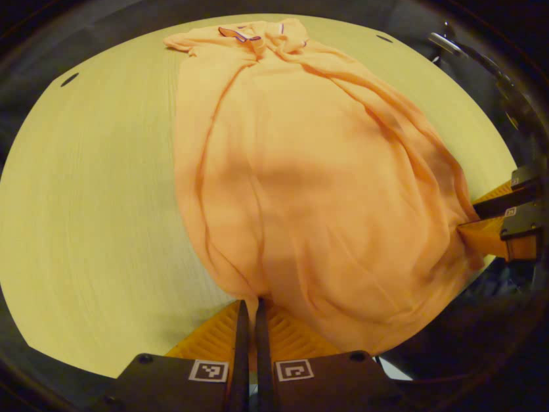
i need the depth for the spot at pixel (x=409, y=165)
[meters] 0.175 meters
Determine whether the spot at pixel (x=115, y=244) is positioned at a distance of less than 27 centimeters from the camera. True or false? True
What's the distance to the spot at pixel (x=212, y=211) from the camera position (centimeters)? 14.7 centimeters
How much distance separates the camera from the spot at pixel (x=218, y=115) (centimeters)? 17.4 centimeters
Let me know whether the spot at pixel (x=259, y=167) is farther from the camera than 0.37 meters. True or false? False
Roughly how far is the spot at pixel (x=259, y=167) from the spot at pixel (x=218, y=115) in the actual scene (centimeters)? 7.5 centimeters
